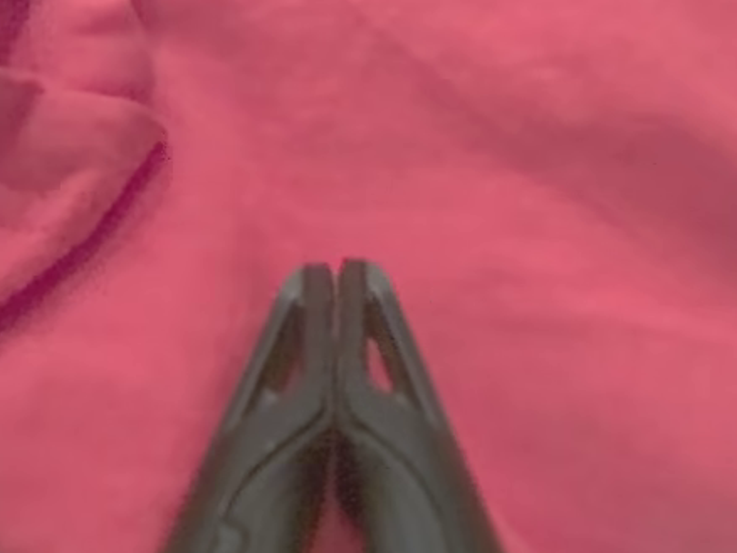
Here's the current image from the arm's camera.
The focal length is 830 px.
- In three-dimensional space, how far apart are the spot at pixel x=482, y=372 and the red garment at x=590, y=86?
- Estimated: 4.1 centimeters.
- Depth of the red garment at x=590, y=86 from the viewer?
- It's about 11.0 centimeters away.
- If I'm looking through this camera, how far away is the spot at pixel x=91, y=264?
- Maybe 10.2 centimeters.
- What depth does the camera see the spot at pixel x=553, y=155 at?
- Maybe 11.1 centimeters.
